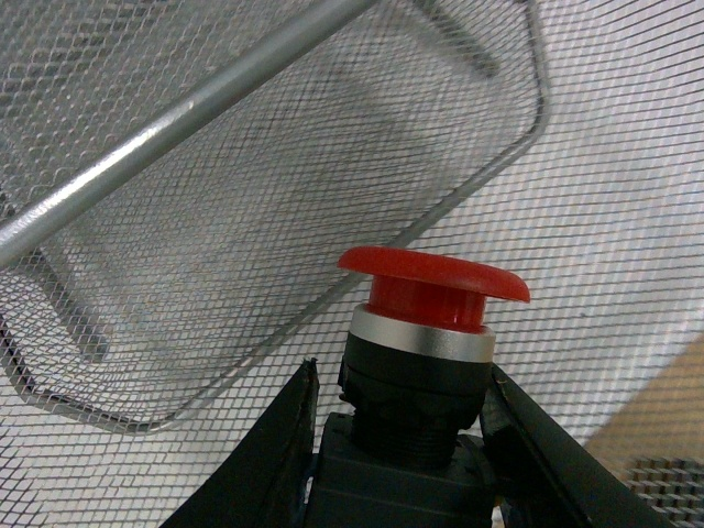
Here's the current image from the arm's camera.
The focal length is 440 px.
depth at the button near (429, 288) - 81 millimetres
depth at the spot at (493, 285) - 76 millimetres
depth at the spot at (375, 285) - 88 millimetres
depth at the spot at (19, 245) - 89 millimetres
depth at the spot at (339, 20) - 96 millimetres
